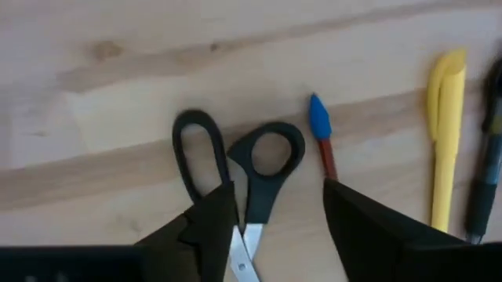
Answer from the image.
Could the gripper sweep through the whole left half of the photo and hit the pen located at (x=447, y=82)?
No.

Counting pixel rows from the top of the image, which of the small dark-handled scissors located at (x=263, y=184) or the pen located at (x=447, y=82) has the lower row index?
The pen.

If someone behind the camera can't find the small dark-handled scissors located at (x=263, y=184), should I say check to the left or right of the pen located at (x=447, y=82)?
Left.

